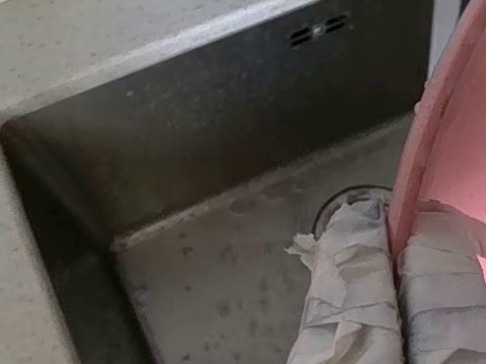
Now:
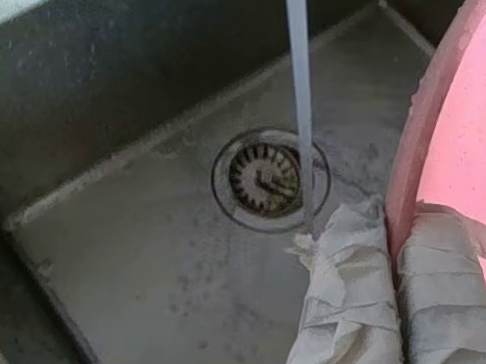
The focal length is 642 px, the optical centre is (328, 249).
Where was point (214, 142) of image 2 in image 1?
[321, 193]
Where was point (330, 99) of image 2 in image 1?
hidden
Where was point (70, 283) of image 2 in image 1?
[162, 310]
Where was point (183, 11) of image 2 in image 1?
[314, 68]
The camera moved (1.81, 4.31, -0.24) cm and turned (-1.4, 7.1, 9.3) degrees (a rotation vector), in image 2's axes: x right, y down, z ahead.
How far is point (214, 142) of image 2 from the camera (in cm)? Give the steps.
In image 1: (321, 193)
Lens distortion: small
Without the rotation = (321, 193) rotated by (1.4, -7.1, -9.3) degrees = (231, 185)
Parallax in y = 185 - 142 = 43 px
Pixels from centre = 185 - 249 = -64 px
Depth = (focal length × move down - pixels from centre × move ahead) / parallax = (642 × 4.31 - (-64) × (-0.24)) / 43 = (2767.02 - 15.36) / 43 = 2751.66 / 43 = 64.0 cm
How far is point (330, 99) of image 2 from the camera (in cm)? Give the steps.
In image 1: hidden, so can't triangulate
Depth ≈ 66.9 cm
